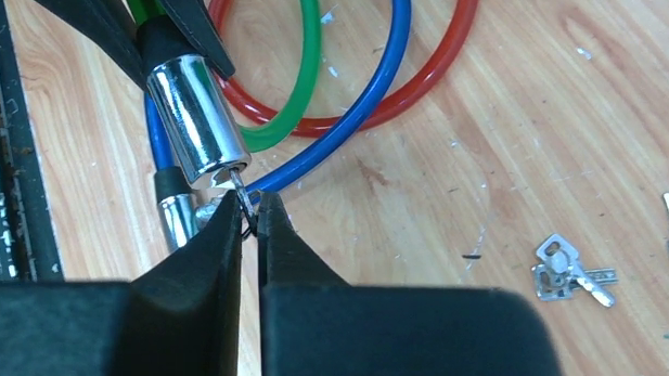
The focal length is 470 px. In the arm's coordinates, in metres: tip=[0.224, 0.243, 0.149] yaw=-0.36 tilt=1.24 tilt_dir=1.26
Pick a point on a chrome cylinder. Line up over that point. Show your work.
Chrome cylinder: at (206, 140)
Going straight down, the gripper lands at: (296, 258)
Gap right in the picture ~ -0.012 m
Gap up in the picture ~ 0.016 m
Picture right, in the arm's axes = (cos(yaw), sin(yaw)) = (cos(-0.36), sin(-0.36)) = (0.936, -0.352)
Picture up, in the arm's axes = (-sin(yaw), cos(yaw)) = (0.352, 0.936)
Move = gap right * picture right + gap up * picture up = -0.012 * (0.936, -0.352) + 0.016 * (0.352, 0.936) = (-0.006, 0.019) m
Goal = tip + move = (0.224, 0.243) + (-0.006, 0.019) = (0.218, 0.262) m
Length of the move = sqrt((-0.006)**2 + 0.019**2) = 0.01992 m
Lined up already (within 0.02 m)? 0.01992 < 0.02, so yes
